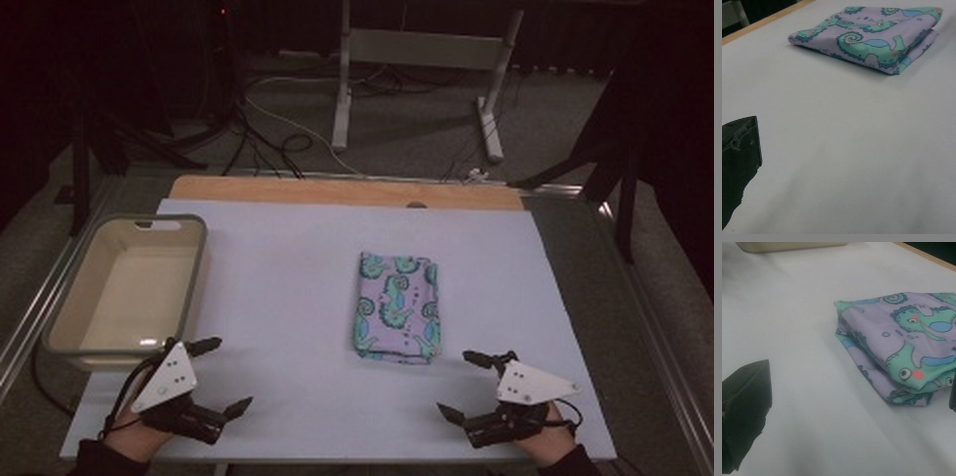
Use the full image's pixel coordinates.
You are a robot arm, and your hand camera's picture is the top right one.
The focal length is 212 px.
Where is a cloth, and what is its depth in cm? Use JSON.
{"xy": [872, 31], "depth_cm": 30.1}
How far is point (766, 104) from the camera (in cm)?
26.6
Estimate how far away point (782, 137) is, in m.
0.223
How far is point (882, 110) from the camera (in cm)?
23.6
